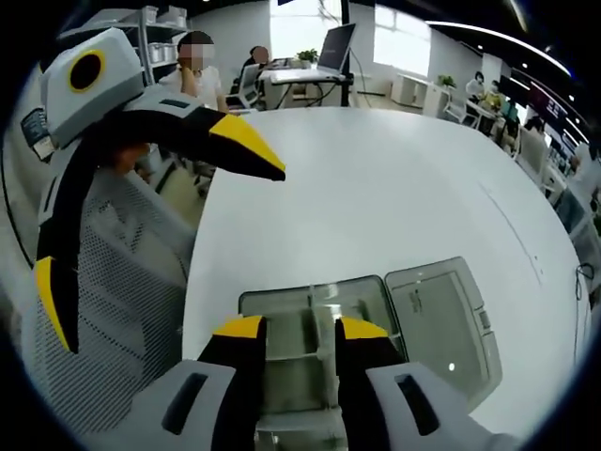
### Looking at this photo, would you say the spot at pixel (203, 191) is nearer to the camera than the spot at pixel (442, 120)?
no

### Could you check which is nearer to the camera, the spot at pixel (395, 266) or the spot at pixel (445, 265)?
spot at pixel (445, 265)

### The spot at pixel (362, 98) vs the spot at pixel (432, 344), which is nearer the lens?
spot at pixel (432, 344)

